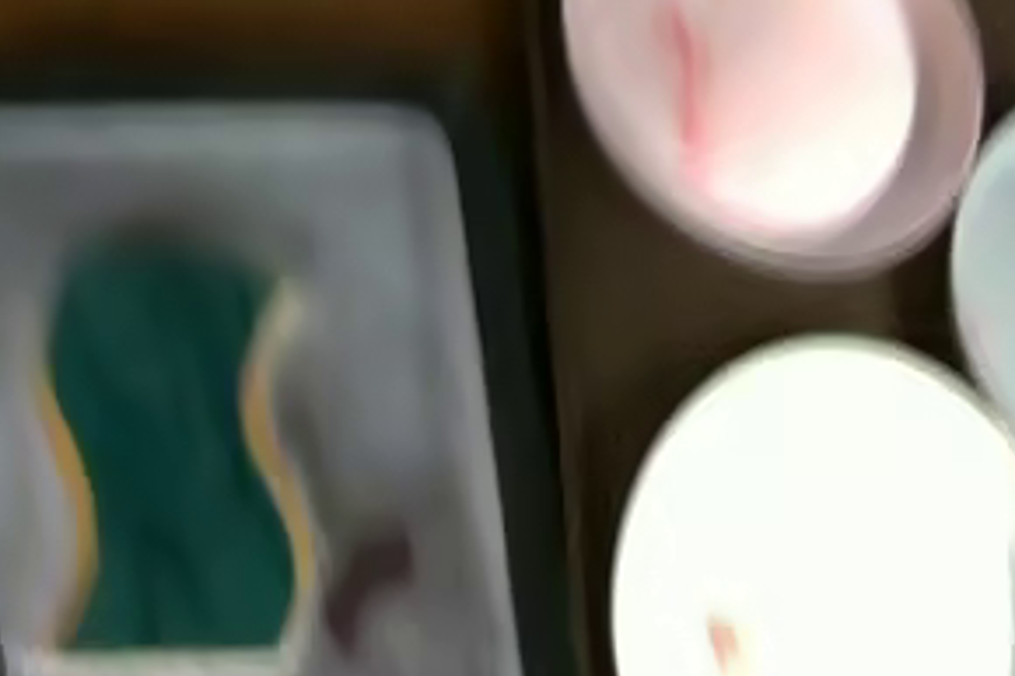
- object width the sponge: 7 cm.
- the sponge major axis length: 13 cm.
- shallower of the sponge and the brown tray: The sponge.
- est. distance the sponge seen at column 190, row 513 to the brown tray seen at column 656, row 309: 18 cm.
